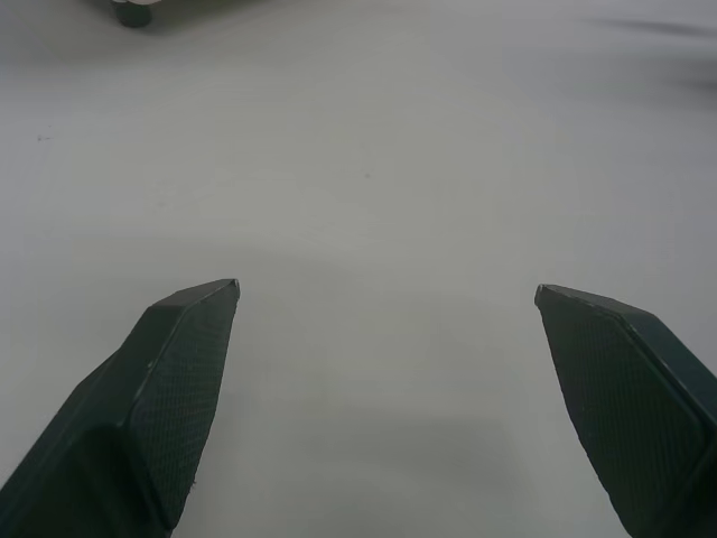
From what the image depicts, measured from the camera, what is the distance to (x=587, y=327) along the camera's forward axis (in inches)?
3.12

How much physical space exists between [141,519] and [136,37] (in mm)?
240

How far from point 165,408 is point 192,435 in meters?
0.011

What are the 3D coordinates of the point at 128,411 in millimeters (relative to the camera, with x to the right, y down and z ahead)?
(-30, 18, 56)

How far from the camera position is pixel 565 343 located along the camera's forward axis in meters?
0.087

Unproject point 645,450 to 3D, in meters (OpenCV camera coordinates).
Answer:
(0.042, 0.026, 0.064)

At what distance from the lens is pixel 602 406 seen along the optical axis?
2.91 inches

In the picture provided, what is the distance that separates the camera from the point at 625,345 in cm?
7.0

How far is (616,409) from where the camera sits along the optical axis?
0.070 m

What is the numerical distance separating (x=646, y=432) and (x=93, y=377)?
8.1 centimetres

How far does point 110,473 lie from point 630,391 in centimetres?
7.6

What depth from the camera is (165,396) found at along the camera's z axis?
0.065 m

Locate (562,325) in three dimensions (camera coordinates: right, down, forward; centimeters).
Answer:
(4.1, 1.1, 8.8)

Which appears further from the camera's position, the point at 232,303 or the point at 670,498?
the point at 232,303

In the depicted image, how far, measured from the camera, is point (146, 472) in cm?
6.0

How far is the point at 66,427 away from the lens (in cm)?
5.5

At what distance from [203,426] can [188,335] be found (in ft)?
0.056

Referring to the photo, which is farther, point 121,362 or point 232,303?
point 232,303

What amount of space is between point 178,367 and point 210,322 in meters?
0.015

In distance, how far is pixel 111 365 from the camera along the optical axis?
0.207 feet
